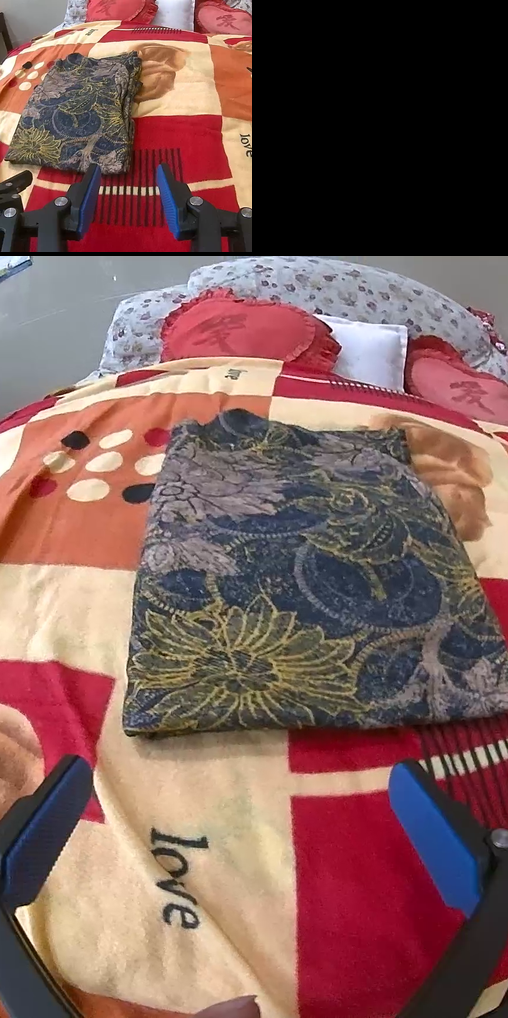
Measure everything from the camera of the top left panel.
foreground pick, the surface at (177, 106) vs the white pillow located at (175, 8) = The surface at (177, 106)
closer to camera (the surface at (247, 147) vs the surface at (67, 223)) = The surface at (67, 223)
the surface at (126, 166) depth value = 230 millimeters
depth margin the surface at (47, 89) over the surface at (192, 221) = 274 millimeters
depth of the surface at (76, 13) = 931 millimeters
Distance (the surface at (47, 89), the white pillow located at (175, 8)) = 780 millimeters
